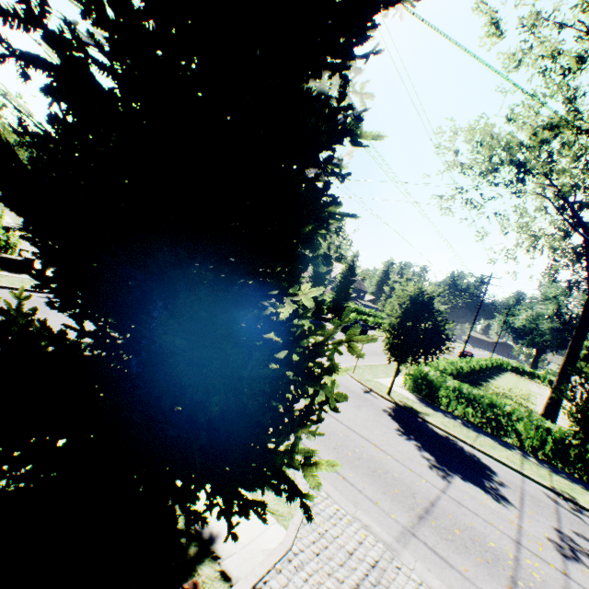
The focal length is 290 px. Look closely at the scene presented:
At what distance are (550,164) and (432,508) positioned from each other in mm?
19047

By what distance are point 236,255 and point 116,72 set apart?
7.12ft

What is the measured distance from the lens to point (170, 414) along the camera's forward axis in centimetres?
406

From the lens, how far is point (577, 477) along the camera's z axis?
1283 cm

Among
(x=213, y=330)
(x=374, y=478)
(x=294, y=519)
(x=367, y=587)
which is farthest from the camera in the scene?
(x=374, y=478)

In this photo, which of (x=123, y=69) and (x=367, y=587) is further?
(x=367, y=587)

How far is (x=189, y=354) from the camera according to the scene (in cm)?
257

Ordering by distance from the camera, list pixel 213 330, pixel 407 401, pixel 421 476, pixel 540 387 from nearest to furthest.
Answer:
pixel 213 330, pixel 421 476, pixel 407 401, pixel 540 387

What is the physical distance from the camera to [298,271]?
33.9 m

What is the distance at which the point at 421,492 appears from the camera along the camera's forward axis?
8023 millimetres

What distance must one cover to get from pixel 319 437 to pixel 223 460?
22.8ft

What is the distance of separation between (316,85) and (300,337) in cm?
357

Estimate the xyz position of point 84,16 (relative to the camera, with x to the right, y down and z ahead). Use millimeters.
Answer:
(-1809, -2395, 2533)

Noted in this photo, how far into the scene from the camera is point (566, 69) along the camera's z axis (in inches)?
566

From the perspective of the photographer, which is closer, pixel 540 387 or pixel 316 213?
pixel 316 213

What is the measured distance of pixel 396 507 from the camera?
23.2 ft

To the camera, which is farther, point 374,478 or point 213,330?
point 374,478

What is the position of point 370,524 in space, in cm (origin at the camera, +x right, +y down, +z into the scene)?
(162, 489, 627)

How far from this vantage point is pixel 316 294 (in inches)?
179

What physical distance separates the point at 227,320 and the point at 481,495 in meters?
10.4

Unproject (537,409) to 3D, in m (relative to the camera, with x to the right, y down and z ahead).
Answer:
(21.85, 10.41, 26.53)

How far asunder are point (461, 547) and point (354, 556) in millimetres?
2942

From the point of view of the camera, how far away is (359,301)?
7712 cm
